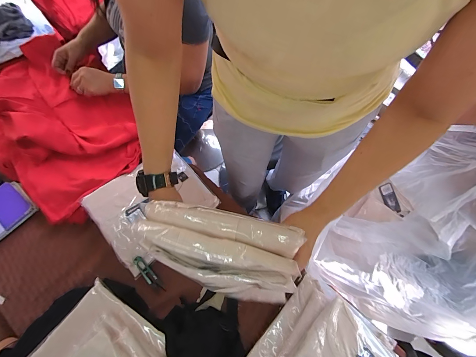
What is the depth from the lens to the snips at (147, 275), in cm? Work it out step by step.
Opposite edges: (134, 258), (164, 289)
True span across the line of sight ≈ 10.3 cm
Apparent span = √((164 - 134)² + (289 - 258)²) = 43 px
Focal length ≈ 240 px
Distance = focal length · true span / apparent span = 240 · 10.3 / 43 = 57.5 cm
